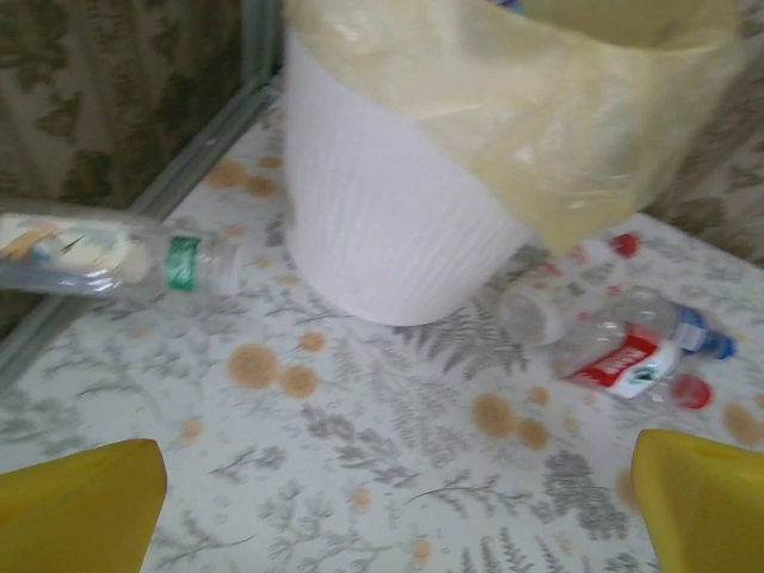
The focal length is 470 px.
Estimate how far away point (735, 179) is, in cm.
58.9
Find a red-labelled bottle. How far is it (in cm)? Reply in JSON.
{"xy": [627, 356], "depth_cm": 41.9}
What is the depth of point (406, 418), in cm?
39.9
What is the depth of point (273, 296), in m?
0.43
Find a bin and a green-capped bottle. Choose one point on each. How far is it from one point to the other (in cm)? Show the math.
Bin: pixel (394, 228), depth ~ 31.2 cm
Green-capped bottle: pixel (97, 251), depth ~ 28.9 cm
Gap across the image ~ 18.8 cm
Depth gap = 31.2 - 28.9 = 2.3 cm
Distance = sqrt(gap across the image**2 + depth gap**2) = sqrt(18.8**2 + 2.3**2) = 18.9 cm
